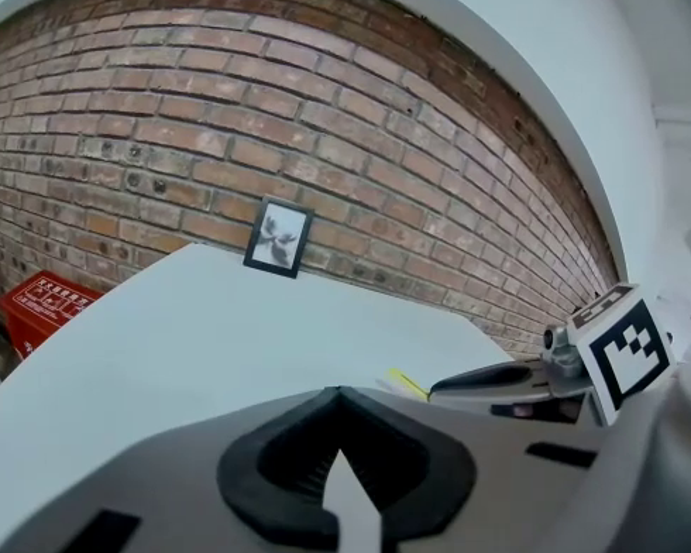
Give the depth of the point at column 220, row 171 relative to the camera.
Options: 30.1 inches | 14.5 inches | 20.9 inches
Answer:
14.5 inches
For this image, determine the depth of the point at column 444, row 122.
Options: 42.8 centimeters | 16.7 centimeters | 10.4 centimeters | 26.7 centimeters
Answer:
42.8 centimeters
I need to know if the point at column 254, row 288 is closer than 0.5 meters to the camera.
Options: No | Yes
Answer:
Yes
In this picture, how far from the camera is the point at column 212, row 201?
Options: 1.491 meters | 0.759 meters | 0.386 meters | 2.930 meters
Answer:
0.386 meters
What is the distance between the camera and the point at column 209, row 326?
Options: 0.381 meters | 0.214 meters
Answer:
0.214 meters
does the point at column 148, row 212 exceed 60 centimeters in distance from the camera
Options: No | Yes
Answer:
No
